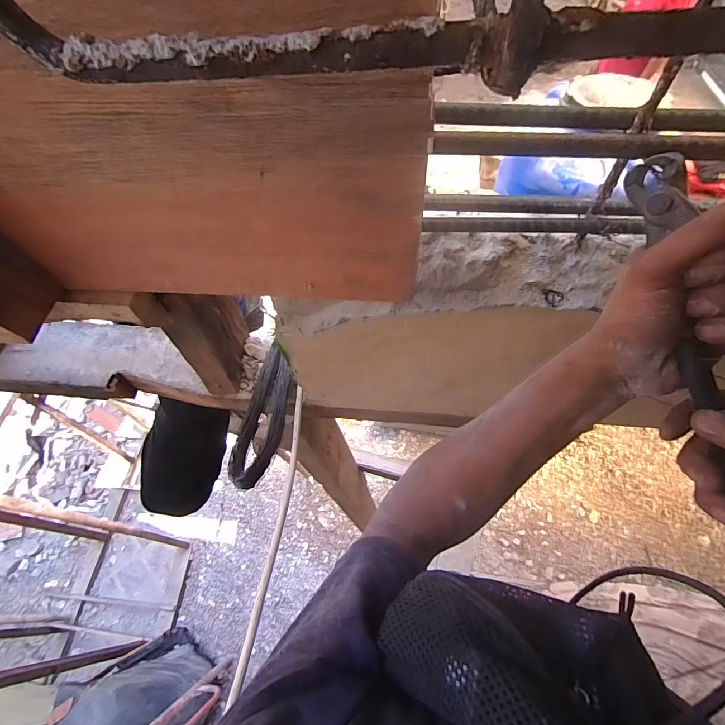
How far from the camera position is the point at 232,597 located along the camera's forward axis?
7.607 ft

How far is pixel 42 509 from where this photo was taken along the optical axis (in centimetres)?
151.9

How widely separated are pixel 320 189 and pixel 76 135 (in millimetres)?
131

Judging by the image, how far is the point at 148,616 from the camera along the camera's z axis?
7.448 ft

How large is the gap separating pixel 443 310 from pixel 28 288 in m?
0.341

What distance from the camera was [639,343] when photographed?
24.3 centimetres

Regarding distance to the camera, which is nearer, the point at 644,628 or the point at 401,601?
the point at 401,601

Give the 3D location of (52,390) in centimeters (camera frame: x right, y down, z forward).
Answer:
(-46.4, 4.2, 58.9)

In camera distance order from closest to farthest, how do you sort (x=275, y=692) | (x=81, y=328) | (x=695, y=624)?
1. (x=275, y=692)
2. (x=81, y=328)
3. (x=695, y=624)

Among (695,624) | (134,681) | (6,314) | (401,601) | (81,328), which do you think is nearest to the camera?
(401,601)

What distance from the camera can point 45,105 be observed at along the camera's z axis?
0.643 feet

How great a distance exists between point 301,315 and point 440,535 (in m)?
0.247

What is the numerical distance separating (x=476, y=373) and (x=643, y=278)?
0.743 feet

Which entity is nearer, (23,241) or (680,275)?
(680,275)

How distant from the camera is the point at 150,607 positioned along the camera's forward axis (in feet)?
7.508

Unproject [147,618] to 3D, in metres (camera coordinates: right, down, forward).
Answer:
(-1.238, 1.474, 2.266)

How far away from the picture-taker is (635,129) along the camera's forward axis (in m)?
0.241

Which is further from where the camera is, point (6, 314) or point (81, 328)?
point (81, 328)

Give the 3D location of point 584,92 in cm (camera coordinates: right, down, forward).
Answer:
(90.6, -110.2, 160.3)

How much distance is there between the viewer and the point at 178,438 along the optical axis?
0.842m

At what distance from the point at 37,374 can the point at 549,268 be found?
69.9cm

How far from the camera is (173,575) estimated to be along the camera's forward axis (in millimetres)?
2386

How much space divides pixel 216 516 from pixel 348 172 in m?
2.766
